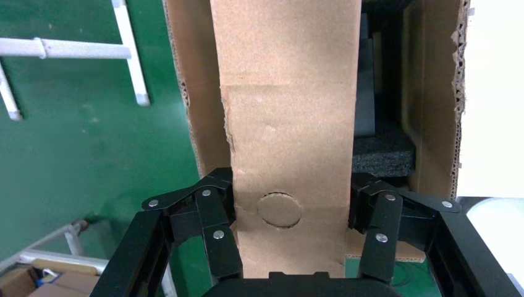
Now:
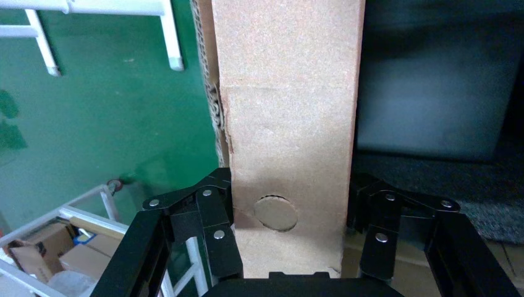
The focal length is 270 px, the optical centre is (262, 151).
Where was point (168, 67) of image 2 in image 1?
[135, 103]
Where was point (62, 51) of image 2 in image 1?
[24, 95]
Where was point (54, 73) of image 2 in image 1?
[16, 117]
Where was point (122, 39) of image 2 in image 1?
[88, 82]
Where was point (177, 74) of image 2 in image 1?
[144, 109]
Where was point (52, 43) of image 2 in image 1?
[14, 89]
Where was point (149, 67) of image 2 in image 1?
[116, 105]
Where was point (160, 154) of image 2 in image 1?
[128, 188]
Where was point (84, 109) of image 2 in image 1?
[48, 151]
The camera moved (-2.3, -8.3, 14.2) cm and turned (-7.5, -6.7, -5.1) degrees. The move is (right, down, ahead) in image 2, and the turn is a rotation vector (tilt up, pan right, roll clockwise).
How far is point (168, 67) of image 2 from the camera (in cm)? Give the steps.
In image 1: (135, 103)
Lens distortion: small
Corrected for the turn = (135, 103) rotated by (7.5, 6.7, 5.1) degrees = (174, 59)
Disparity in y = 59 - 67 = -8 px, too small to triangulate
Depth ≈ 129.8 cm
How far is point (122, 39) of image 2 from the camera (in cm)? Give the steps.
In image 1: (88, 82)
Lens distortion: small
Corrected for the turn = (88, 82) rotated by (7.5, 6.7, 5.1) degrees = (131, 35)
Disparity in x = 131 - 122 = 9 px, too small to triangulate
Depth ≈ 134.1 cm
